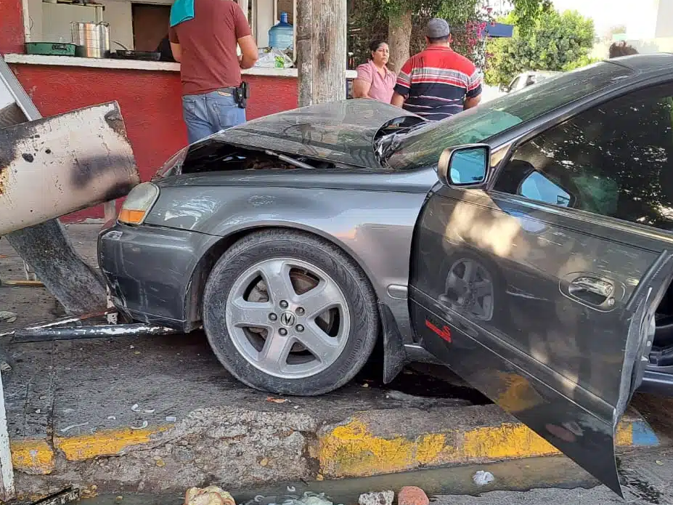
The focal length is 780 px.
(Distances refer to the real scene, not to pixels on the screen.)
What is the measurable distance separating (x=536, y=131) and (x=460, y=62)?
13.0 feet

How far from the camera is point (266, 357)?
356cm

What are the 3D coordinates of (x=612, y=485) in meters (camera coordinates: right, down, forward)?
(0.83, 0.70, 2.27)

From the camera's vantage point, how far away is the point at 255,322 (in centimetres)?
354

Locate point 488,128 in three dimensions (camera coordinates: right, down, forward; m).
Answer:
(0.67, -0.53, 3.44)

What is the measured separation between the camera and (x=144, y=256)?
3.73m

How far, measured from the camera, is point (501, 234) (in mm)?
2803

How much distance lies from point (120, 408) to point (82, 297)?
1482 mm

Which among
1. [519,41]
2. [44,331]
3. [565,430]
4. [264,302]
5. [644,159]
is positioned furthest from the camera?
[519,41]

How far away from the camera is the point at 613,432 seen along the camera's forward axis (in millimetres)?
2256

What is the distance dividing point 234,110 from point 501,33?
1660cm

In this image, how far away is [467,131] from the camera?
355 centimetres

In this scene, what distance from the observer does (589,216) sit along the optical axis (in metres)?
2.63

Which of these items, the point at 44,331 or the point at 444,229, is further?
the point at 44,331

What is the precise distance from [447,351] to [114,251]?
5.69ft

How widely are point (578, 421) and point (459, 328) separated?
2.31ft

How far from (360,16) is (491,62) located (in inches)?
908

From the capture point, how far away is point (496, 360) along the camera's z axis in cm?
278

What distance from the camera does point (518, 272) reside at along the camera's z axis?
2688 mm

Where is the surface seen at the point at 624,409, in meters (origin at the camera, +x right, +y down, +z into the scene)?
(0.87, 0.47, 2.28)

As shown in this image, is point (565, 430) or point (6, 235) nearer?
point (565, 430)

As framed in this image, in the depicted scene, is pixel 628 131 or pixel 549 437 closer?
pixel 549 437

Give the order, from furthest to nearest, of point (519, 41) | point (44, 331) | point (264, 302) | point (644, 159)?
1. point (519, 41)
2. point (44, 331)
3. point (264, 302)
4. point (644, 159)
